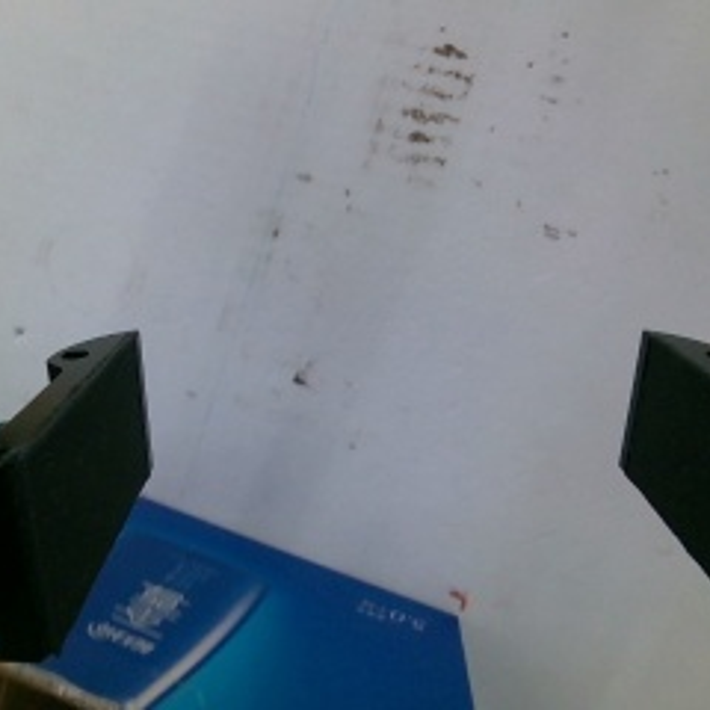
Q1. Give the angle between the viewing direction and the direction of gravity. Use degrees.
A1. 4

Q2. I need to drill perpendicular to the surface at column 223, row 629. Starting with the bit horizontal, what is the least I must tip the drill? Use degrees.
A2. 1

